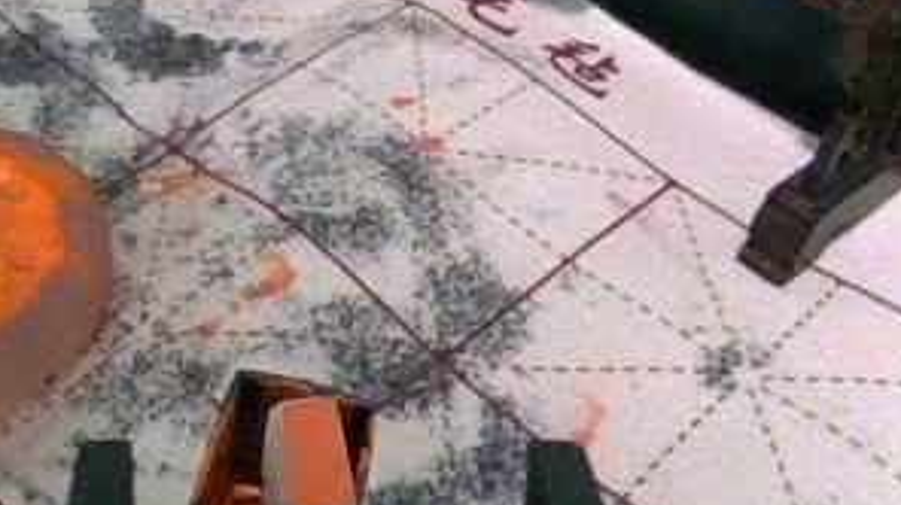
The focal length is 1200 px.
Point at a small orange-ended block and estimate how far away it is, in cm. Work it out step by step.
Pixel: (305, 457)
Edges: (267, 492), (352, 484)
Size in pixels = √((352 - 267)² + (492 - 484)²) = 85 px
Real size ≈ 1.3 cm
Depth = focal length × real size / size in pixels = 1200 × 1.3 / 85 = 18.4 cm
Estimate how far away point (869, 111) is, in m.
0.290
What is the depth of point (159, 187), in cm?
32.3
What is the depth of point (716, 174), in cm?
33.4
